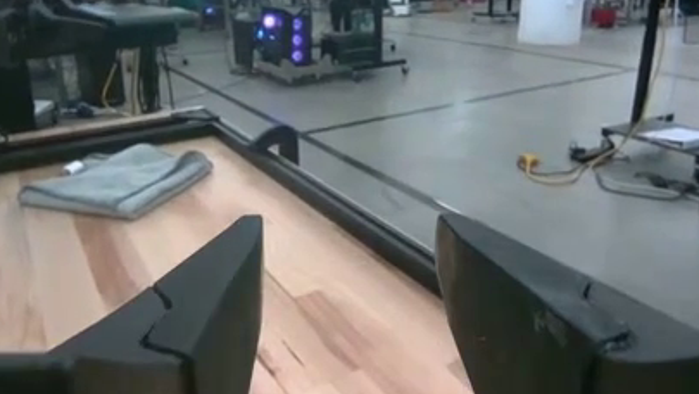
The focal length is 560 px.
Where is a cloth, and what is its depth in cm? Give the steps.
Location: (128, 180)
Endpoints: (31, 207), (209, 164)
Span in the image = √((209 - 31)² + (207 - 164)²) = 183 px
Actual span ≈ 20.1 cm
Depth = focal length · actual span / span in the image = 560 · 20.1 / 183 = 61.5 cm
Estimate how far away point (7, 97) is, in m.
0.980
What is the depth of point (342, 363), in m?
0.364
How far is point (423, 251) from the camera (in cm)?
46.3
